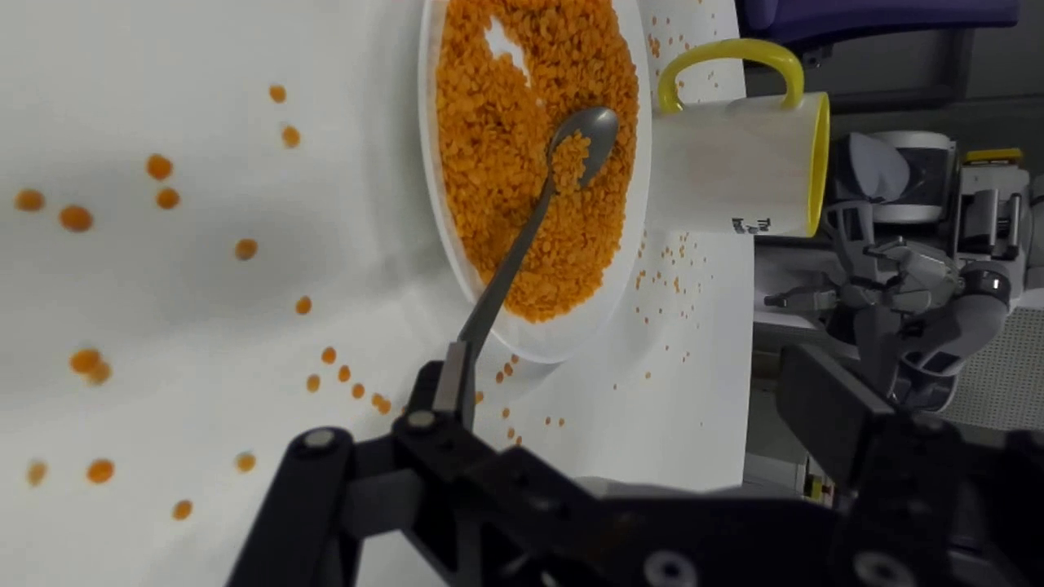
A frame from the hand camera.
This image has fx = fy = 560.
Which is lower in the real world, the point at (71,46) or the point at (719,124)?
The point at (71,46)
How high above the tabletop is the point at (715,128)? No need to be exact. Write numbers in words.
Four centimetres
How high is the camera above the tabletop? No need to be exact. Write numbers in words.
Twelve centimetres
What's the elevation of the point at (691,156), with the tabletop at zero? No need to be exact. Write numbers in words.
Three centimetres
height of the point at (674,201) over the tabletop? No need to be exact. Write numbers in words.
Two centimetres
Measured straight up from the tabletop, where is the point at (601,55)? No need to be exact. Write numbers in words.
Two centimetres
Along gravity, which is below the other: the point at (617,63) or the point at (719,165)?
The point at (617,63)
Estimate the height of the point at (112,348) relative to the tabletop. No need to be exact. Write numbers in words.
Zero centimetres
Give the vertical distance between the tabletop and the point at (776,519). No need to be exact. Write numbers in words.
Eleven centimetres
